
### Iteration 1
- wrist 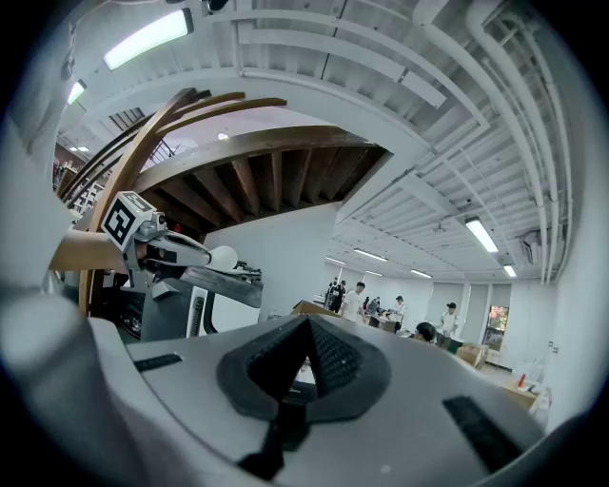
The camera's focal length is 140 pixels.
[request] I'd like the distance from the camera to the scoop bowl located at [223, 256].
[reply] 0.24 meters
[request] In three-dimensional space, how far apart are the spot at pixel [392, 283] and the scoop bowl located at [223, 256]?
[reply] 6.91 meters
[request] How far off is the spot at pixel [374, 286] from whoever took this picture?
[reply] 6.17 meters

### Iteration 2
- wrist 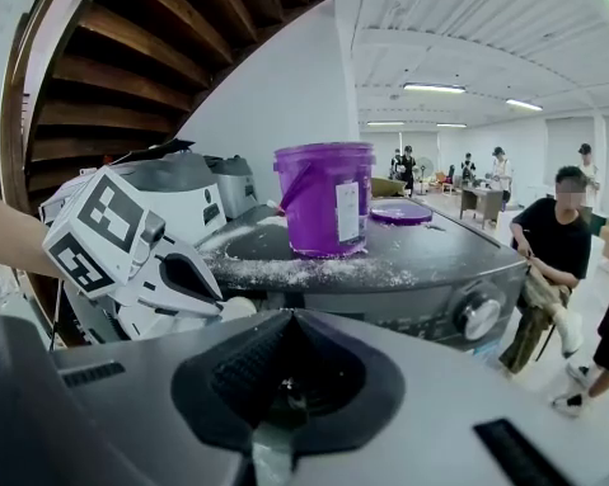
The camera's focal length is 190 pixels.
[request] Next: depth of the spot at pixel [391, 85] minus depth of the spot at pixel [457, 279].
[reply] 2.78 meters

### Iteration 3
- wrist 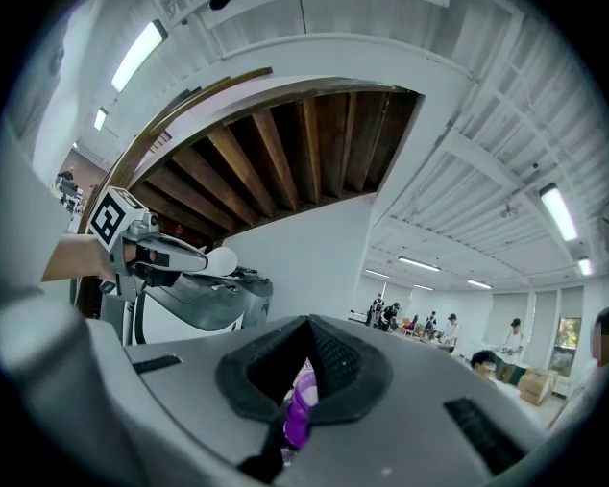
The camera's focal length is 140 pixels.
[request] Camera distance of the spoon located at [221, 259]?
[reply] 0.22 meters
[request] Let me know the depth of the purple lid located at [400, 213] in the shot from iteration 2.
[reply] 0.45 meters
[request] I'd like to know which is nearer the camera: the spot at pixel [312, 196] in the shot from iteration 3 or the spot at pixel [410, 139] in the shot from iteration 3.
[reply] the spot at pixel [410, 139] in the shot from iteration 3
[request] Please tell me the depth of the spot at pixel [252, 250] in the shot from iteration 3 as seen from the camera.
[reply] 1.73 meters
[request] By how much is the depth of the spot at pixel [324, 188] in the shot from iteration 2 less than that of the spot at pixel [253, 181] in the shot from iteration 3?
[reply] 0.91 meters
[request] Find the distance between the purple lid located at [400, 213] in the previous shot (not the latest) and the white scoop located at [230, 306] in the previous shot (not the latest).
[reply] 0.43 meters
